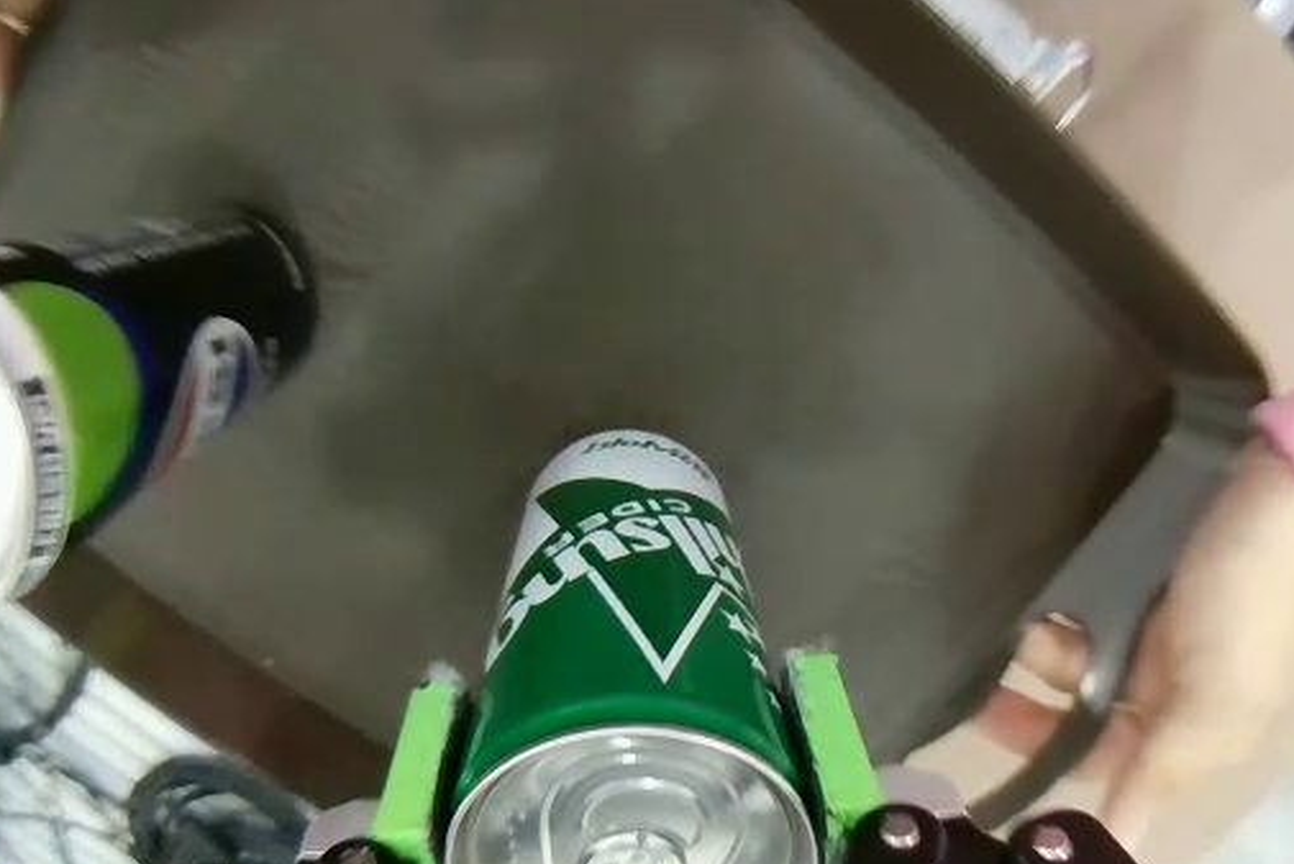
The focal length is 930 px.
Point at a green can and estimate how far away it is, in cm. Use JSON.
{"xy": [634, 678], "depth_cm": 11.7}
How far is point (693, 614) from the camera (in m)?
0.138
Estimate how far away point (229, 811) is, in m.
0.642
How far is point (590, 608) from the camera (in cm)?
13.7
